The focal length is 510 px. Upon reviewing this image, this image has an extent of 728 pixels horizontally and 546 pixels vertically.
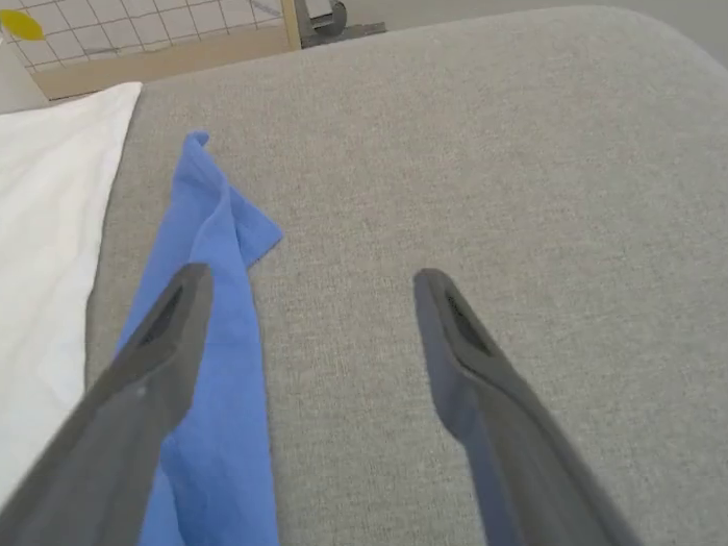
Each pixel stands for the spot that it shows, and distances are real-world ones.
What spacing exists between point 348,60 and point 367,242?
149 mm

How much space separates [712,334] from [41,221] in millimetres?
352

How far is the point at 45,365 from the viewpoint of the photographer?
0.23 metres

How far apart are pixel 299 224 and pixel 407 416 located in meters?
0.11

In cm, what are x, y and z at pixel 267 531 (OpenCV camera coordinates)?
(-3.7, 9.9, 20.1)

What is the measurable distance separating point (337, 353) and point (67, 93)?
34.39 inches

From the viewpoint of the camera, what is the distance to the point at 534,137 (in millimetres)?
312

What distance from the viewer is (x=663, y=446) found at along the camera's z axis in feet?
0.78

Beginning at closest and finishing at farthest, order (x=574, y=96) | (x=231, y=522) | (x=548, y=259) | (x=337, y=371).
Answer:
1. (x=231, y=522)
2. (x=337, y=371)
3. (x=548, y=259)
4. (x=574, y=96)

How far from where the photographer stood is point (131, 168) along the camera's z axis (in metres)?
0.29

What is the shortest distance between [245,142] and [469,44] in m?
0.17

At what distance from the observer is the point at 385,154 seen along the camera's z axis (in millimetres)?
295

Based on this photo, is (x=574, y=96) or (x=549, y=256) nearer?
(x=549, y=256)

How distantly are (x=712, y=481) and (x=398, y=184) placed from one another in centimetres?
18.9

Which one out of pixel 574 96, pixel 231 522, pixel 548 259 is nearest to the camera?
pixel 231 522

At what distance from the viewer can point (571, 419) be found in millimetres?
241

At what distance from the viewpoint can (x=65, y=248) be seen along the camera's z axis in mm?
262

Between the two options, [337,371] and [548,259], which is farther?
[548,259]

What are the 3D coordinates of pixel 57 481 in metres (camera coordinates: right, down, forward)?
(-0.038, 0.026, 0.060)

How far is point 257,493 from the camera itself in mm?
206

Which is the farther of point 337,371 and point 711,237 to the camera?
point 711,237

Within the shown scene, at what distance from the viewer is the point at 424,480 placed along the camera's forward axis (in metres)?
0.21

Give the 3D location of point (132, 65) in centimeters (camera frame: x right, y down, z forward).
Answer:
(-39.6, -35.7, 81.6)
